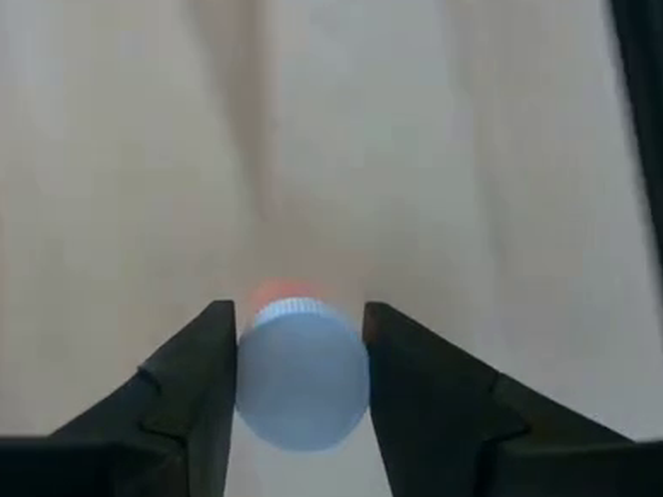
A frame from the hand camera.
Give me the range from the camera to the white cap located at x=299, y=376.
3.9 in
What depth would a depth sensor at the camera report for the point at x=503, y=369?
7.6 in
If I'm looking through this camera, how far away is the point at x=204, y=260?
7.1 in
